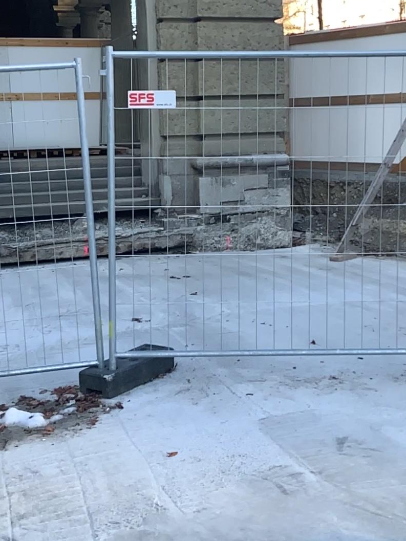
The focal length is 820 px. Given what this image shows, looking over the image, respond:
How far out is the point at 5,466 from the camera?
393cm

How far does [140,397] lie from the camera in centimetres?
478

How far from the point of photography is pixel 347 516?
3238 mm

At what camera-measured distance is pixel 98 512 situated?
11.2 ft

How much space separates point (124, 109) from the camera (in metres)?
4.73

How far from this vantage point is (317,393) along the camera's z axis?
4686 millimetres

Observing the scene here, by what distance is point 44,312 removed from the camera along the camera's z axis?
4995 millimetres

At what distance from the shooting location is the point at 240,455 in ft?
12.7
